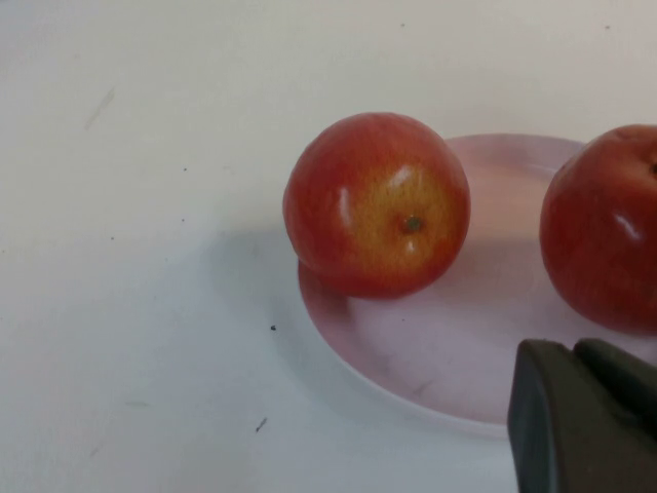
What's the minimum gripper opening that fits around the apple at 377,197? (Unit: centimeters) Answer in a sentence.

I'd say 7.3 centimeters.

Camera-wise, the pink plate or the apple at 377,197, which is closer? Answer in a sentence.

It's the apple.

